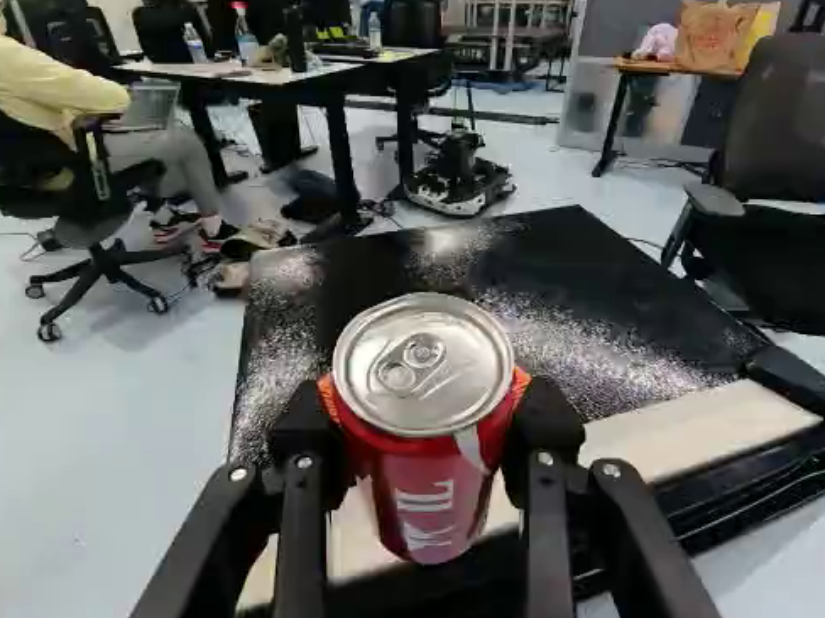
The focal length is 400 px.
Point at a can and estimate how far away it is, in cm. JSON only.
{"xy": [435, 417], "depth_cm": 12.0}
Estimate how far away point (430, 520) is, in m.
0.155
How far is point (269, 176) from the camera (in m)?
2.991
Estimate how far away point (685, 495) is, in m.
0.259
